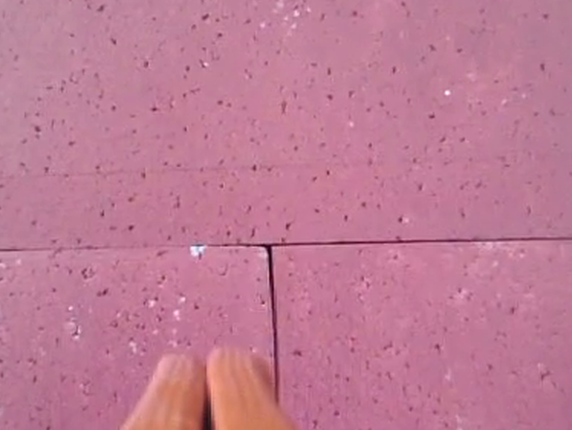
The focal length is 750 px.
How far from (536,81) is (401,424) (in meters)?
0.128

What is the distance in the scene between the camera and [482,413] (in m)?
0.255

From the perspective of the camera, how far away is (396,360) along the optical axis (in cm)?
25.8

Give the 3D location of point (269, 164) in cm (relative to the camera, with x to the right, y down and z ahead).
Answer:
(-0.6, -1.8, 26.9)

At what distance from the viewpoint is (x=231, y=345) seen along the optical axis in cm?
25.5

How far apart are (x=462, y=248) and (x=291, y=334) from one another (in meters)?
0.065

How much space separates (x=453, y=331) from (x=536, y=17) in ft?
0.381

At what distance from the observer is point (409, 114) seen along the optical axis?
27.3 centimetres

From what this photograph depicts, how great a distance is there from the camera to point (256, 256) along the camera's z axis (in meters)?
0.261

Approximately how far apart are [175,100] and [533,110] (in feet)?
0.415

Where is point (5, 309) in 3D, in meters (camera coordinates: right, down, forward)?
(-0.098, 0.033, 0.256)

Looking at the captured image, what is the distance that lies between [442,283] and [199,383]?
0.172 meters

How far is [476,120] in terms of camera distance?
27.3 cm

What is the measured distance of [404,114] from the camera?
0.273 m

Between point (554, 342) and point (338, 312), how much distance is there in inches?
2.77

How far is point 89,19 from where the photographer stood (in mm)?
278

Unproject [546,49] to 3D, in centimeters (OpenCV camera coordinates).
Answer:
(9.2, -5.9, 27.9)

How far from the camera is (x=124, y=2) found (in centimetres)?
27.9
